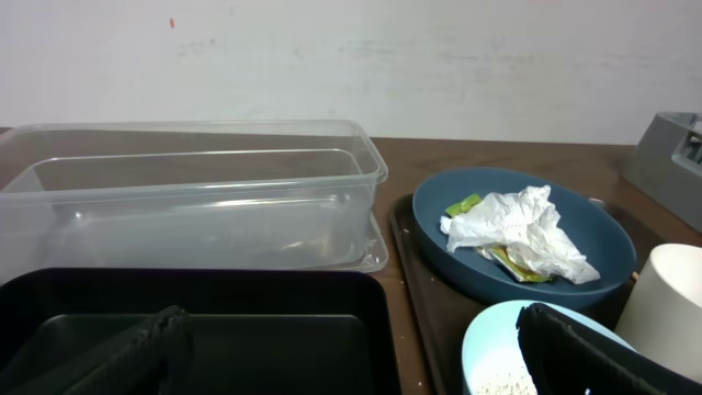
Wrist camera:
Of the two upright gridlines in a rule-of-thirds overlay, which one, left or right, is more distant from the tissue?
left
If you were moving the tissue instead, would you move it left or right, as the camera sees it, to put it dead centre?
left
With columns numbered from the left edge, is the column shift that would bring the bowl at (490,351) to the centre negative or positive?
negative
